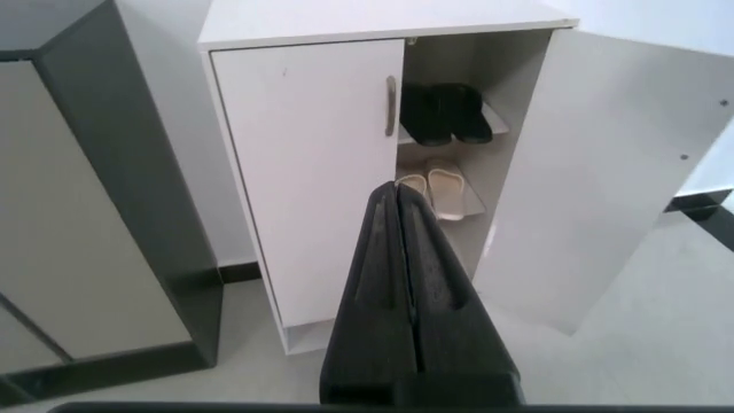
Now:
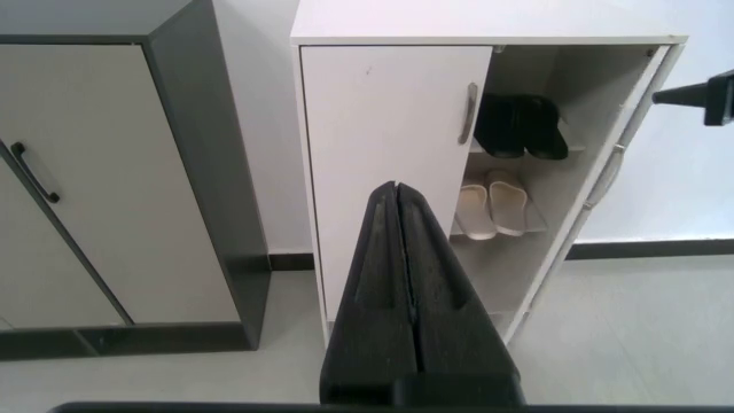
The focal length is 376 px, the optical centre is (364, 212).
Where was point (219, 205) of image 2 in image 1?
[152, 223]
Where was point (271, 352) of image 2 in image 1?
[231, 367]
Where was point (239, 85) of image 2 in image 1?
[160, 96]
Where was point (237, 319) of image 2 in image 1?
[188, 338]
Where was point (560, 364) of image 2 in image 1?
[513, 336]
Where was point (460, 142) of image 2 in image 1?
[387, 135]
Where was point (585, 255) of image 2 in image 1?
hidden
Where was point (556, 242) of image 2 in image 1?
[494, 222]
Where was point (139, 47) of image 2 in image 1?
[29, 63]
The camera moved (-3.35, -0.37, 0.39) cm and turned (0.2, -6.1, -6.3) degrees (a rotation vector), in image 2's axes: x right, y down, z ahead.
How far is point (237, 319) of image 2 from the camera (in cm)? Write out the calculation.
In image 1: (188, 338)
Lens distortion: small
With the camera's turn undone = (188, 338) rotated by (-0.2, 6.1, 6.3) degrees = (222, 317)
Disparity in x = 222 - 237 = -15 px
Pixels from centre = 222 - 364 = -142 px
Depth = (focal length * move right - pixels from centre * move ahead) / disparity = (376 * (-3.35) - (-142) * 0.39) / (-15) = (-1259.6 - (-55.38)) / (-15) = -1204.22 / (-15) = 80.3 cm
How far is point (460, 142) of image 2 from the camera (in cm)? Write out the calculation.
In image 1: (387, 135)
Lens distortion: small
With the camera's turn undone = (387, 135) rotated by (-0.2, 6.1, 6.3) degrees = (436, 141)
Disparity in x = 436 - 460 = -24 px
Pixels from centre = 436 - 364 = 72 px
Depth = (focal length * move right - pixels from centre * move ahead) / disparity = (376 * (-3.35) - 72 * 0.39) / (-24) = (-1259.6 - 28.08) / (-24) = -1287.68 / (-24) = 53.7 cm
